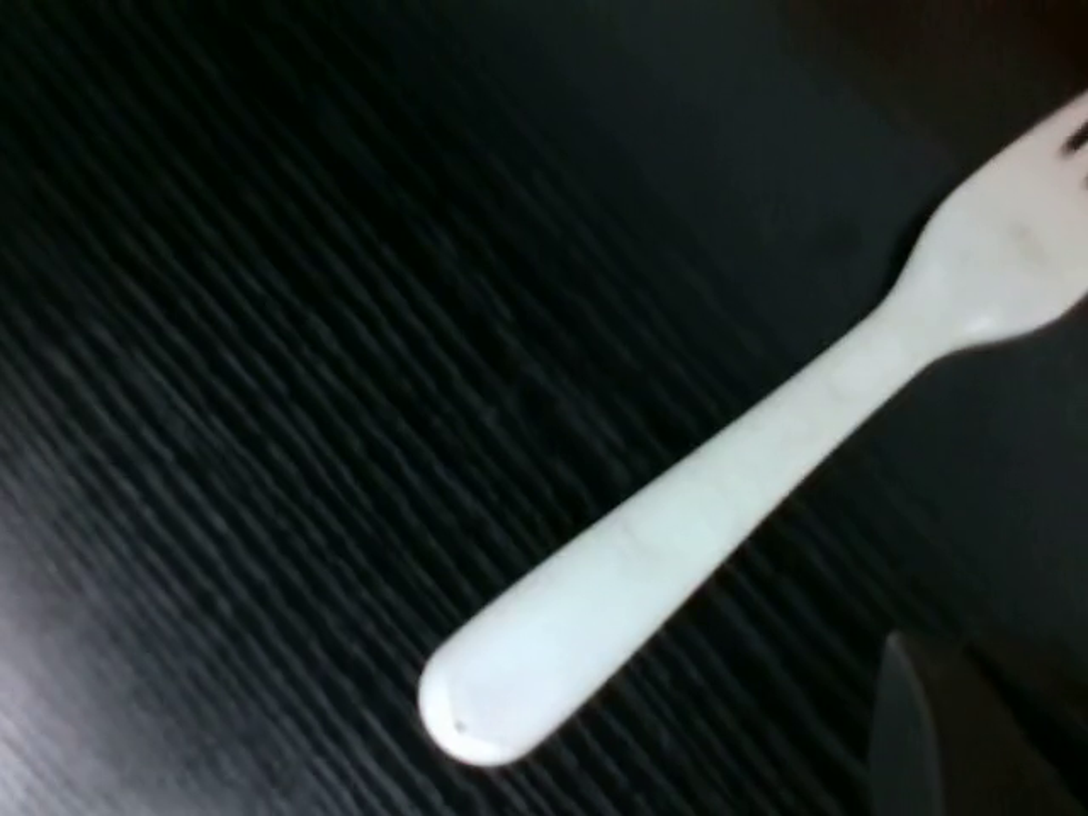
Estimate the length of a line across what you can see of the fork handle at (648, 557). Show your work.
Physical span ~ 10.9 cm
Endpoints: (436, 740), (923, 322)
Span in pixels = sqrt((923 - 436)**2 + (740 - 322)**2) = 642 px
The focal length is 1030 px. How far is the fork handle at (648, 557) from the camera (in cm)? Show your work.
Depth = focal length * physical span / span in pixels = 1030 * 10.9 / 642 = 17.5 cm
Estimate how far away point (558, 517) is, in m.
0.177
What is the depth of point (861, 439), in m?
0.177
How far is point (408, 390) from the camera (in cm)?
17.6
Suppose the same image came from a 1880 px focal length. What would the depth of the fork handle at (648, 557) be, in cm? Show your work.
Depth = focal length * physical span / span in pixels = 1880 * 10.9 / 642 = 31.9 cm
